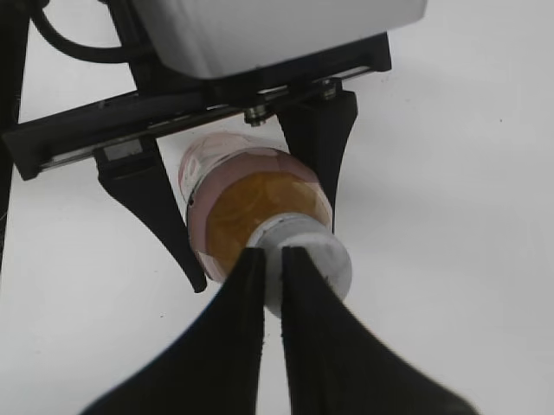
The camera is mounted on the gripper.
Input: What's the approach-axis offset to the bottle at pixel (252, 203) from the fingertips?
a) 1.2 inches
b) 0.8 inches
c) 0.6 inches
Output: a
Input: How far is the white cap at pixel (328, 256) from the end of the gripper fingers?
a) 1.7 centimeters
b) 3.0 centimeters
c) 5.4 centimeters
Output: a
